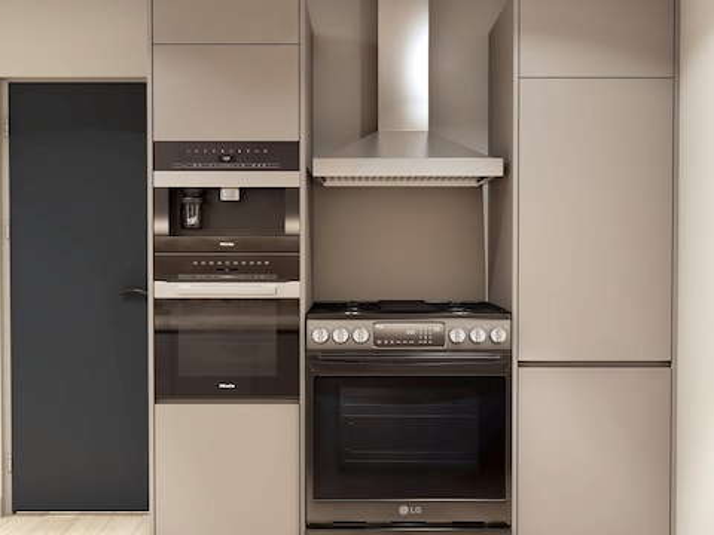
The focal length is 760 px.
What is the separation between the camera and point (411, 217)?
11.7 ft

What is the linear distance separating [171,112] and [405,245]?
123cm

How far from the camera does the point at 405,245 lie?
3561 millimetres

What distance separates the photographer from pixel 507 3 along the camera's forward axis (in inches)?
126

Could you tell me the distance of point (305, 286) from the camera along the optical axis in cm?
303

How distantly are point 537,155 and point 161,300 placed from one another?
5.18 ft

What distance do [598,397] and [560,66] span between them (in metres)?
1.29

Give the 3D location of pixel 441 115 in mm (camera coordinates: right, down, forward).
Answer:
(394, -716, 3559)

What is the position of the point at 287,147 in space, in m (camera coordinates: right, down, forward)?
(-0.27, -0.47, 2.97)

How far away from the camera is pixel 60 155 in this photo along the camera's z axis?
365 centimetres

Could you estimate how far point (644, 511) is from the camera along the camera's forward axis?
2934 mm

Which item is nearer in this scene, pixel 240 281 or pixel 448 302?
pixel 240 281

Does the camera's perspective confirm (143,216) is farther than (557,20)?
Yes

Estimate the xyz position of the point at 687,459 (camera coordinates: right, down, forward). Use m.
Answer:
(1.22, 0.71, 2.80)

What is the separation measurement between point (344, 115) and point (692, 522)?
7.33ft

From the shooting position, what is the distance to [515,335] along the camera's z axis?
9.66ft

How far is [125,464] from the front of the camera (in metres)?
3.67

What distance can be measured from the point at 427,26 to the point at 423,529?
7.01 feet

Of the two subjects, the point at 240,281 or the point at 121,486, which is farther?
the point at 121,486

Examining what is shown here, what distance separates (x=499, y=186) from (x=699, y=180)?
32.5 inches

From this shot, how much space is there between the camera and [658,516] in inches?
116
